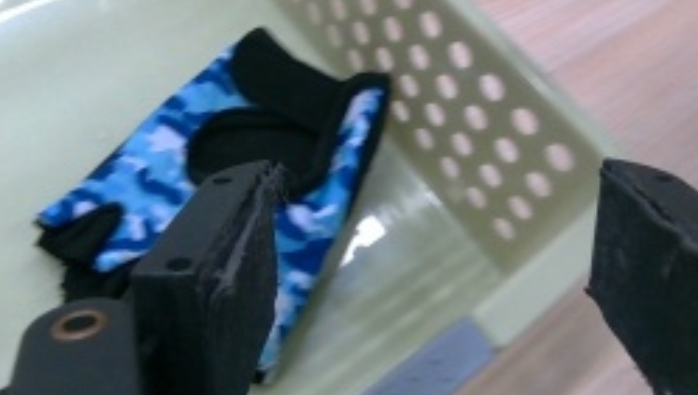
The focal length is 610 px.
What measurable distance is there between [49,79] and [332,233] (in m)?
0.142

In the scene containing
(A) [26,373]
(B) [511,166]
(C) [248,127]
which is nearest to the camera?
(A) [26,373]

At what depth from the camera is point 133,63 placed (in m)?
0.262

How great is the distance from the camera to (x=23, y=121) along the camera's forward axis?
0.245m

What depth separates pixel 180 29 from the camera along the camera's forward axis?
27.3 centimetres

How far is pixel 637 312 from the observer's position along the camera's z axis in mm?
86

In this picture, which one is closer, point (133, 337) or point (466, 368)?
point (133, 337)

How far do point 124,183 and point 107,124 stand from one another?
0.049m

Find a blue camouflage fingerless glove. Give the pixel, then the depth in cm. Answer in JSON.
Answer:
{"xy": [217, 152], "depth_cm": 22.1}

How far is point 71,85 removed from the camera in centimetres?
25.5

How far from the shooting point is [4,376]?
0.660 ft

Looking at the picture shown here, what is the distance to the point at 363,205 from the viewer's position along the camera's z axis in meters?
0.238

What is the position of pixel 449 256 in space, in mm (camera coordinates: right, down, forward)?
(39, 22, 231)

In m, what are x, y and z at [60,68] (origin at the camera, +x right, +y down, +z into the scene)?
(-0.120, -0.054, 0.258)

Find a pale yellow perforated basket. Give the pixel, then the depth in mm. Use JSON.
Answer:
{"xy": [455, 105], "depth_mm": 205}

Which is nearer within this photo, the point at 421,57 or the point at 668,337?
the point at 668,337

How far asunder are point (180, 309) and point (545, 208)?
0.146m

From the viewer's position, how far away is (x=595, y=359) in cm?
21.8
